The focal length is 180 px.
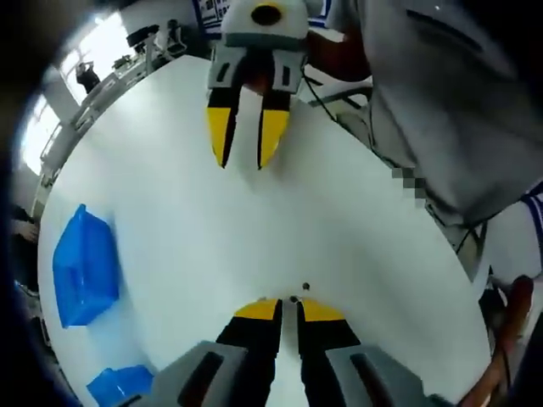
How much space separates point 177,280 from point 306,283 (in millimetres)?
110

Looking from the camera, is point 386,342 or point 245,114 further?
point 245,114

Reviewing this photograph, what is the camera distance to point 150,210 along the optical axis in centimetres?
15.4

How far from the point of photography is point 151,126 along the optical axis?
0.209 metres

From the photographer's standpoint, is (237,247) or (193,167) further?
(193,167)

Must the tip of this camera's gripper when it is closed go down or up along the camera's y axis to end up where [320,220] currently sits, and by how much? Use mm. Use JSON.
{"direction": "up", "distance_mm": 50}

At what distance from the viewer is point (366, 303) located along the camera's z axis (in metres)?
0.120

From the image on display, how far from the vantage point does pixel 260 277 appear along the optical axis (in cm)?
13.1

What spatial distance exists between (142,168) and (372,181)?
276 mm

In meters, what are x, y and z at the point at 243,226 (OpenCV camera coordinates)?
(-0.033, 0.005, 0.144)

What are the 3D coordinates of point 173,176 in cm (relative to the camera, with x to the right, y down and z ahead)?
(-12.2, -4.8, 16.6)

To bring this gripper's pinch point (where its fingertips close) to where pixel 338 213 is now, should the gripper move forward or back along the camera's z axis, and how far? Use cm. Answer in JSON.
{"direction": "forward", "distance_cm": 2.1}

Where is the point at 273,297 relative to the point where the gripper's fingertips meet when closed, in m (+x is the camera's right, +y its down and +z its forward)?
(-0.005, 0.007, 0.001)

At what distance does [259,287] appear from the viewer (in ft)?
0.420

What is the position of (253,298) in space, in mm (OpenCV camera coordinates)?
(-23, 59, 126)

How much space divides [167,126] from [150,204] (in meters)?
0.137

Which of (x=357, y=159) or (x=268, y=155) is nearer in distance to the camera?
(x=268, y=155)

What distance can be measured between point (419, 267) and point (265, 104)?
194 mm

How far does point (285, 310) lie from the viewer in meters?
0.122

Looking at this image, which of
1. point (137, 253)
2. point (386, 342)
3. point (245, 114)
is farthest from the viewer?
point (245, 114)

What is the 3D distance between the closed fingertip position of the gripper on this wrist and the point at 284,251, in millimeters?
30

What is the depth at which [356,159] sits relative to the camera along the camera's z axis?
165mm

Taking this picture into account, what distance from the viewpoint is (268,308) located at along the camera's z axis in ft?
0.316

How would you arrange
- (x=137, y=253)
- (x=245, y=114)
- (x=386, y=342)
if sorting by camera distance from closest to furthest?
1. (x=386, y=342)
2. (x=137, y=253)
3. (x=245, y=114)

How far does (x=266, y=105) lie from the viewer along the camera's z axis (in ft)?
0.390

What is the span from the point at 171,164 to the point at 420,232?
0.278 m

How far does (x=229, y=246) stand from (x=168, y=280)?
0.069 metres
